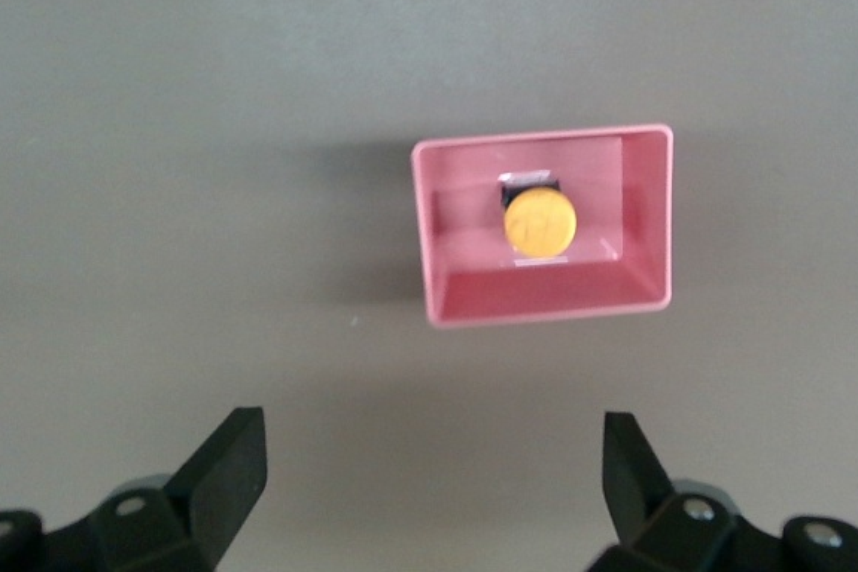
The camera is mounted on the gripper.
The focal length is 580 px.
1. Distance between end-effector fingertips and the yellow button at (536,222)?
Around 166 millimeters to the yellow button at (536,222).
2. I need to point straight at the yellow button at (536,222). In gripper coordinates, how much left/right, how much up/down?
It's 45 millimeters right and 39 millimeters up in the gripper's frame.
